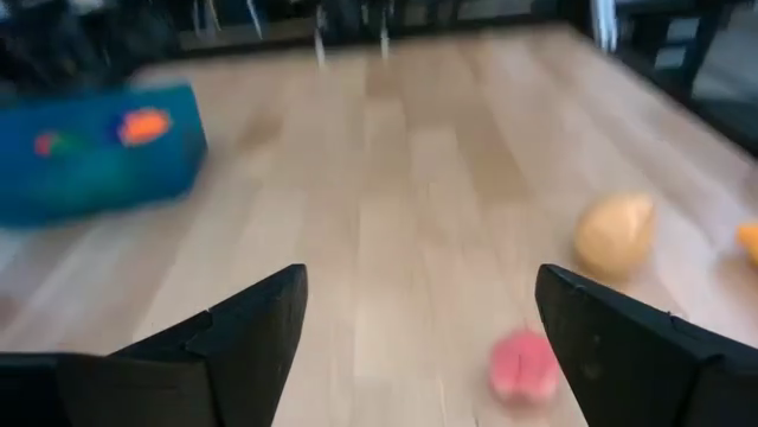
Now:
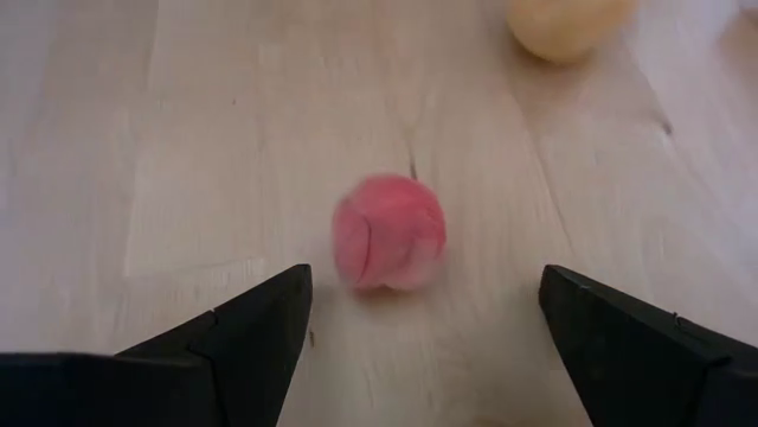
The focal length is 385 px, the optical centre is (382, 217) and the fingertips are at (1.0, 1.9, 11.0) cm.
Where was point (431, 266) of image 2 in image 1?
[553, 387]
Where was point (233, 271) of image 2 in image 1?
[425, 384]
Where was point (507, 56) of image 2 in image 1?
[574, 264]
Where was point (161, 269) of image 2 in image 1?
[379, 377]
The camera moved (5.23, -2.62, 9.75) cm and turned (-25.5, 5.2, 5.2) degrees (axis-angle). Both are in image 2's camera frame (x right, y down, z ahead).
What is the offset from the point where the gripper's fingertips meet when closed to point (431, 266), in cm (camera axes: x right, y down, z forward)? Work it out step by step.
Match in image 1: (553, 387)
Lens distortion: small
Corrected for the turn = (553, 387) rotated by (25.5, -5.2, -5.2) degrees = (507, 191)
Parallax in x = 507 − 431 = 76 px
Pixels from centre = 507 − 382 = 125 px
Depth = (focal length × move right − pixels from centre × move ahead) ÷ parallax = (385 × 5.23 − 125 × 9.75) ÷ 76 = (2013.55 − 1218.75) ÷ 76 = 794.8 ÷ 76 = 10.5 cm
Right of the camera = (x − centre x) × depth ÷ focal length = (431 − 382) × 10.5 ÷ 385 = 1.3 cm
Down from the camera = (y − centre y) × depth ÷ focal length = (266 − 217) × 10.5 ÷ 385 = 1.3 cm
Offset = (right, down, depth) − fingertips = (1.3, 1.3, 10.5) − (1.0, 1.9, 11.0) = (0.3, -0.6, -0.5) cm
Would closing now pinch that exact spot? yes
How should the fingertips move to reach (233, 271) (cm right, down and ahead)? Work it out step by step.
Match in image 1: (425, 384)
Lens distortion: small
Corrected for the turn = (425, 384) rotated by (25.5, -5.2, -5.2) degrees = (394, 200)
Parallax in x = 394 − 233 = 161 px
Pixels from centre = 394 − 382 = 12 px
Depth = (focal length × move right − pixels from centre × move ahead) ÷ parallax = (385 × 5.23 − 12 × 9.75) ÷ 161 = (2013.55 − 117) ÷ 161 = 1896.55 ÷ 161 = 11.8 cm
Right of the camera = (x − centre x) × depth ÷ focal length = (233 − 382) × 11.8 ÷ 385 = -4.6 cm
Down from the camera = (y − centre y) × depth ÷ focal length = (271 − 217) × 11.8 ÷ 385 = 1.7 cm
Offset = (right, down, depth) − fingertips = (-4.6, 1.7, 11.8) − (1.0, 1.9, 11.0) = (-5.6, -0.2, 0.8) cm
Would closing now pinch that exact spot? no
